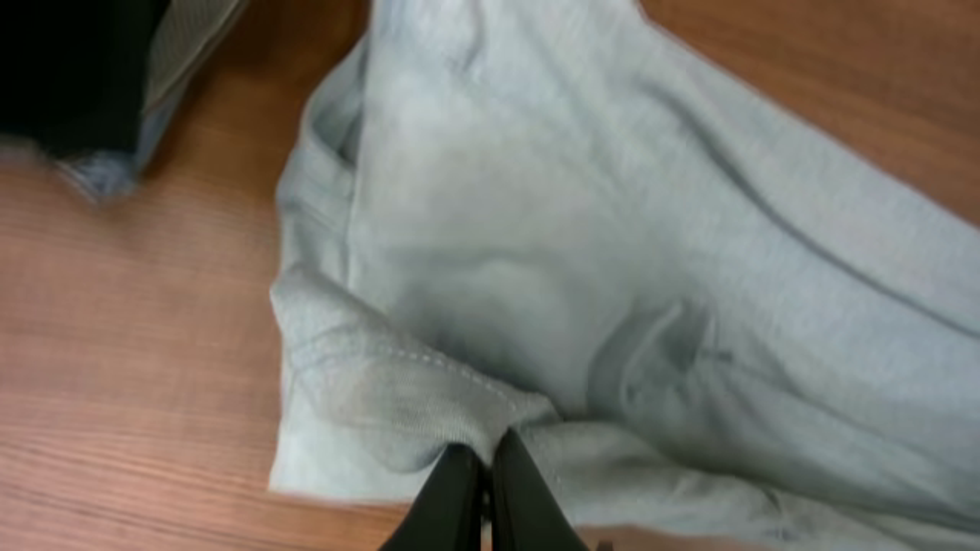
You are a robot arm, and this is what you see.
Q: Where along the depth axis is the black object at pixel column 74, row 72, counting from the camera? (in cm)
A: 11.8 centimeters
